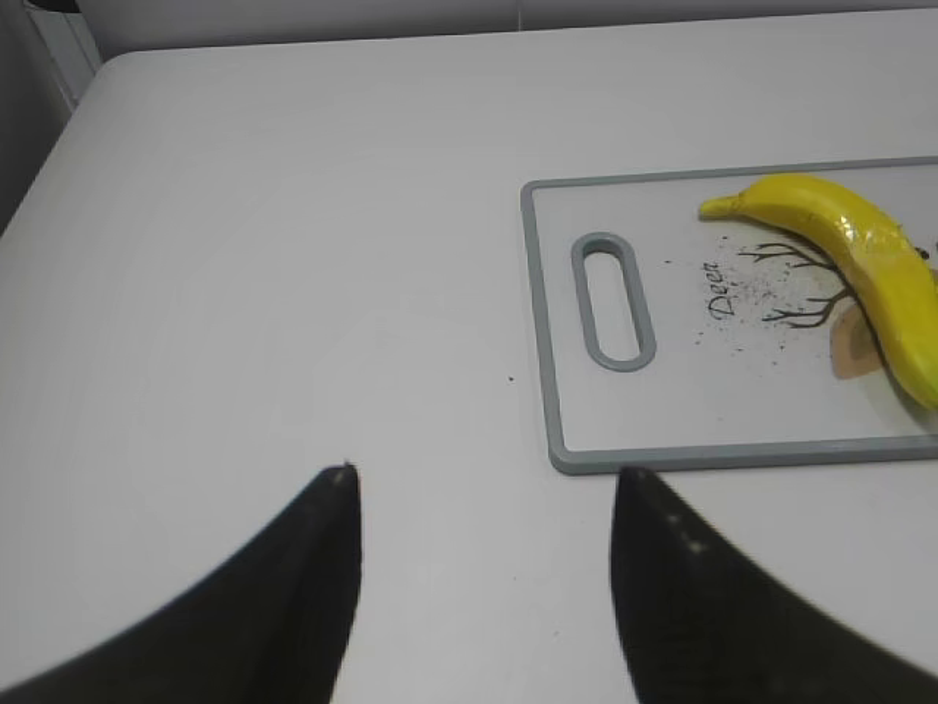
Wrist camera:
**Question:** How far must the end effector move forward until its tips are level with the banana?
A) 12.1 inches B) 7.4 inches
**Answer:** A

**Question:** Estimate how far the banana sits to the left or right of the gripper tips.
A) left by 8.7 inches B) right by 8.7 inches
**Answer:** B

